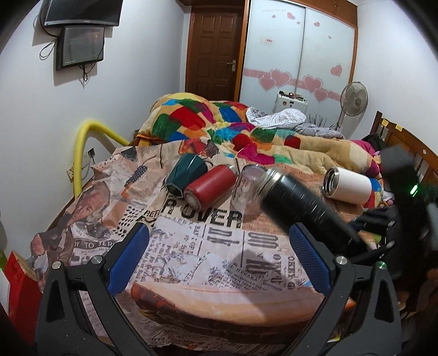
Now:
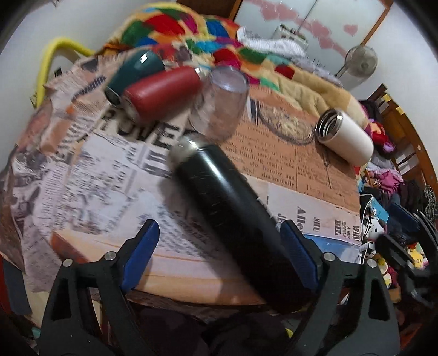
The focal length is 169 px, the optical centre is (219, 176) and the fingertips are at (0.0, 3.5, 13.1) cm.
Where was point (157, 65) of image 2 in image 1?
[202, 166]
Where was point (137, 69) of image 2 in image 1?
[190, 171]
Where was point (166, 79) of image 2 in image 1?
[213, 178]
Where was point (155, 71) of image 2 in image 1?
[202, 171]
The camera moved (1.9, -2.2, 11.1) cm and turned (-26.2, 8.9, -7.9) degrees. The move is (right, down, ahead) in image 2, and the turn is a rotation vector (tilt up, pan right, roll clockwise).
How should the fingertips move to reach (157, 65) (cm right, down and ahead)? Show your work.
Match in image 1: (202, 166)
Lens distortion: too large to triangulate
Depth by eye ~ 20.0 cm
Right of the camera ~ -9.4 cm
Down from the camera ~ -16.8 cm
From the fingertips = (right, down, depth) - fingertips = (-9.4, -16.8, 20.0) - (0.0, 3.5, 13.1) = (-9.4, -20.3, 6.9) cm
Is that point where the fingertips would close? no
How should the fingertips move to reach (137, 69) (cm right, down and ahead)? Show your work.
Match in image 1: (190, 171)
Lens distortion: too large to triangulate
Depth by eye ~ 18.4 cm
Right of the camera ~ -11.7 cm
Down from the camera ~ -15.4 cm
From the fingertips = (right, down, depth) - fingertips = (-11.7, -15.4, 18.4) - (0.0, 3.5, 13.1) = (-11.7, -18.9, 5.3) cm
Is that point where the fingertips would close? no
